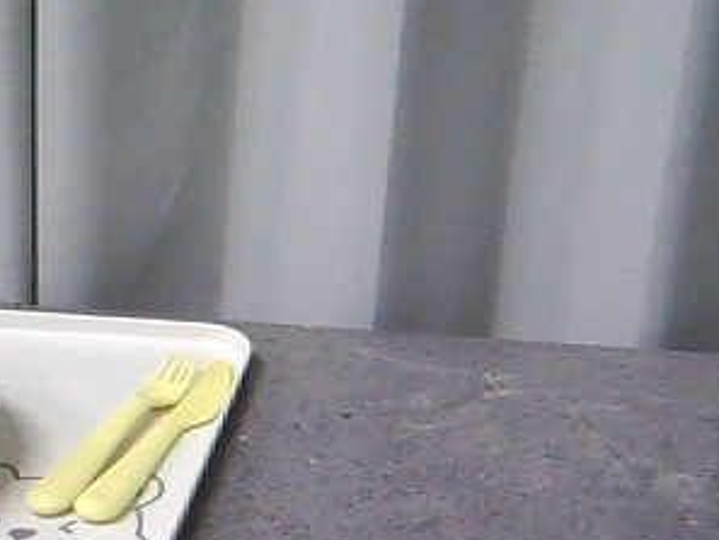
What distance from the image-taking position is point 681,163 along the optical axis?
0.697 m

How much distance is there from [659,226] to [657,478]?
0.186m

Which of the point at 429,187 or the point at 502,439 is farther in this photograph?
the point at 429,187

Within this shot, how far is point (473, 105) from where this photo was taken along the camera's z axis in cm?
71.4

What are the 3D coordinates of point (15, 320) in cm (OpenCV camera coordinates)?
(-20.4, 3.0, 71.1)

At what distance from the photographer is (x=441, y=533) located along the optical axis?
0.531 meters

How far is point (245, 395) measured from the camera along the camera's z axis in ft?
2.138

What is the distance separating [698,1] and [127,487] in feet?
1.323

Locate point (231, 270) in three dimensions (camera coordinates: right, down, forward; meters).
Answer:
(-0.085, 0.000, 0.790)

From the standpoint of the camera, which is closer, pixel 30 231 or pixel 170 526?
pixel 170 526

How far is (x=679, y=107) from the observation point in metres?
0.687

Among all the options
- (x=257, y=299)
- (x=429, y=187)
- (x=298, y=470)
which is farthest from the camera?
(x=257, y=299)

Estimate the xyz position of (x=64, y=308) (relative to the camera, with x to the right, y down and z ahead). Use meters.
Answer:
(-0.184, 0.025, 0.749)

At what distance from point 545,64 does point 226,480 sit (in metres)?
0.308

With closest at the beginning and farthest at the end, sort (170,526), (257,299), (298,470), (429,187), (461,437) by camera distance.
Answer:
(170,526) → (298,470) → (461,437) → (429,187) → (257,299)

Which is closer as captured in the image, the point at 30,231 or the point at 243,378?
the point at 243,378

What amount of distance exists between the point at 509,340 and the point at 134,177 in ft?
0.845

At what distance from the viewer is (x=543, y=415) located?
2.102 feet

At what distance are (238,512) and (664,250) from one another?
32.0cm

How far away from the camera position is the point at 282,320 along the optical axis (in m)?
0.782

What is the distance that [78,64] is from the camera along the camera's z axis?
0.706 m

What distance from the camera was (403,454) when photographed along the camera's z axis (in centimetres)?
59.8

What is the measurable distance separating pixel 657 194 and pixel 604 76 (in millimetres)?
77
